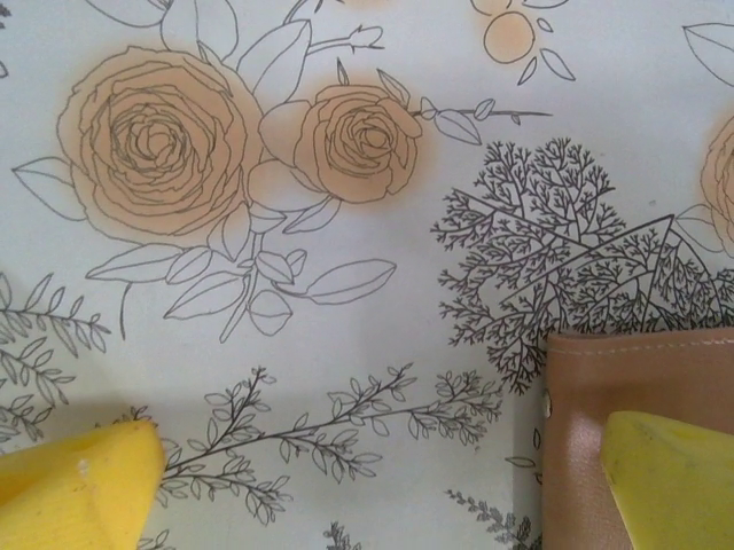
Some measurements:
Q1. To center the card holder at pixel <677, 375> on the gripper's axis, what sideways and vertical motion is required? Roughly is fine.
A1. Right by 7 centimeters and up by 1 centimeter

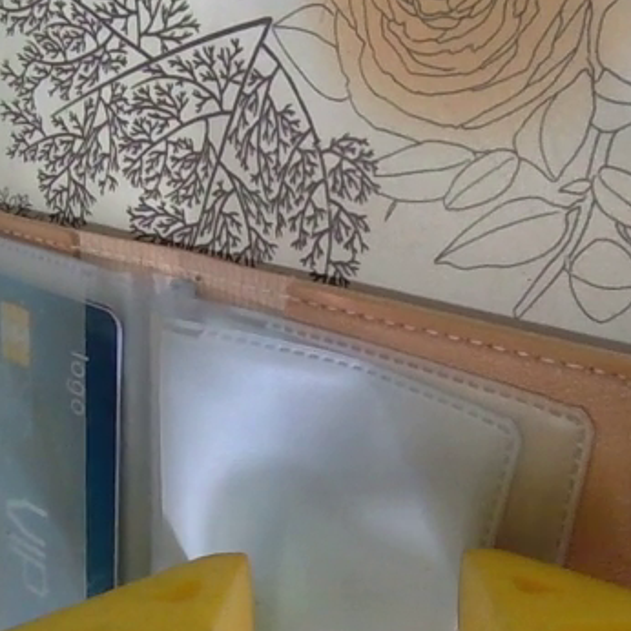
Q2. To center the glossy blue credit card at pixel <24, 356> on the gripper's axis, what sideways and vertical motion is required? Roughly is fine.
A2. Left by 6 centimeters and up by 1 centimeter

